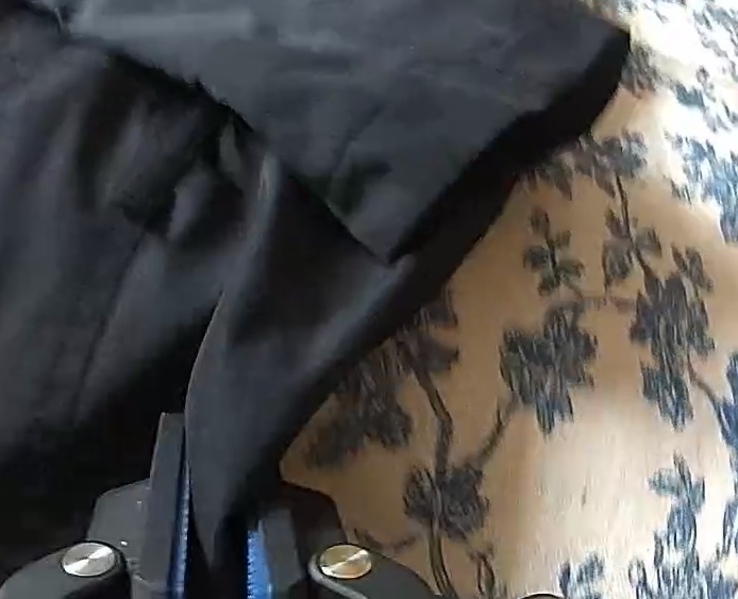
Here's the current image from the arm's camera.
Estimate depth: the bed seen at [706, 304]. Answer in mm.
Approx. 178 mm.
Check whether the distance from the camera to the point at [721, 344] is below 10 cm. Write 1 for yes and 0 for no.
0
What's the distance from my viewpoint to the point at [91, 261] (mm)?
Approx. 135 mm.
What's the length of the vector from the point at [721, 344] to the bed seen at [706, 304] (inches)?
Approx. 0.5 in.
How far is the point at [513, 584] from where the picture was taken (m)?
Approx. 0.120 m.
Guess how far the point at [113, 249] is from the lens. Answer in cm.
Approx. 13.7 cm.
